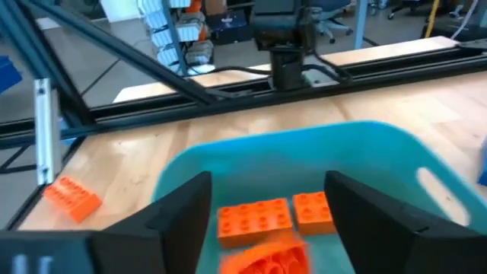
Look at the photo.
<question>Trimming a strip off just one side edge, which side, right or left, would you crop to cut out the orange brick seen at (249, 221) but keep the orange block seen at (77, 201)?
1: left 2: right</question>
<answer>2</answer>
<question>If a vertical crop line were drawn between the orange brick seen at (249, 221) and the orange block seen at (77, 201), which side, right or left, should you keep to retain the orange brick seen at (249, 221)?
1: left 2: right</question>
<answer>2</answer>
